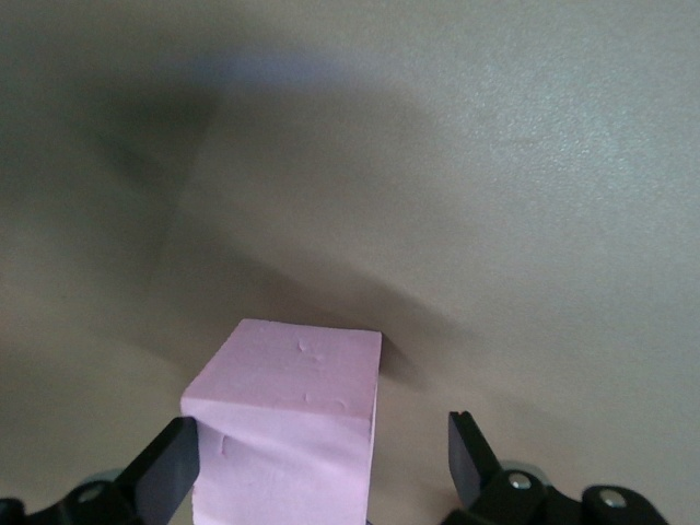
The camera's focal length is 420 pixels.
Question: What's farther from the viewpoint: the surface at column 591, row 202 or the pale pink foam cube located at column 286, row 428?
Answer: The surface at column 591, row 202.

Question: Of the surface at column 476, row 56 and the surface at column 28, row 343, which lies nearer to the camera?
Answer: The surface at column 476, row 56.

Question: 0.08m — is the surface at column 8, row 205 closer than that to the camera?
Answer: No.

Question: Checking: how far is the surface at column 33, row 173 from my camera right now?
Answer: 0.176m.

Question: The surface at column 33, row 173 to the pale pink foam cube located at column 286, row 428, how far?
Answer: 0.151m.

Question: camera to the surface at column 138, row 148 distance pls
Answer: 0.168m.

